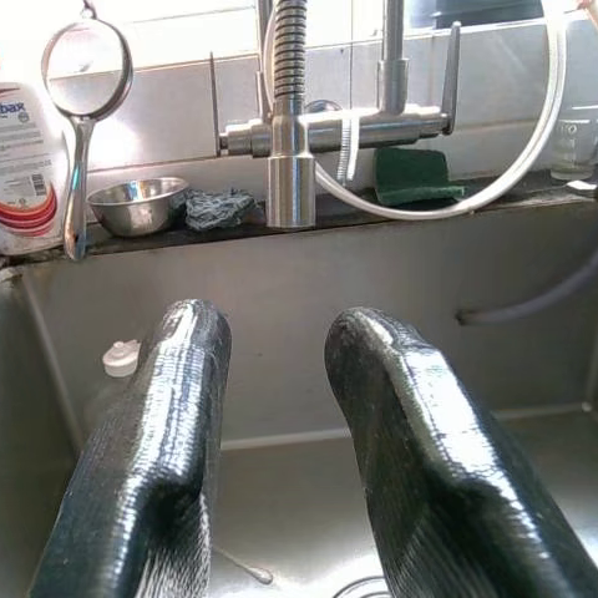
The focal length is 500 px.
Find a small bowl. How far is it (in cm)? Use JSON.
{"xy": [136, 208], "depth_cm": 39.9}
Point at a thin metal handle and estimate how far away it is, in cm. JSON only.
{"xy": [84, 125], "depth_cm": 40.5}
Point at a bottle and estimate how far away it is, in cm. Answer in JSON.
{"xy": [3, 140], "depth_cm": 37.6}
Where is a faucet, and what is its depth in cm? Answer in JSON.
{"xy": [285, 136], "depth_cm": 22.6}
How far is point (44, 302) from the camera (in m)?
0.431
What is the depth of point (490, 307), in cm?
45.3
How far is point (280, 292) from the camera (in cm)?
43.8
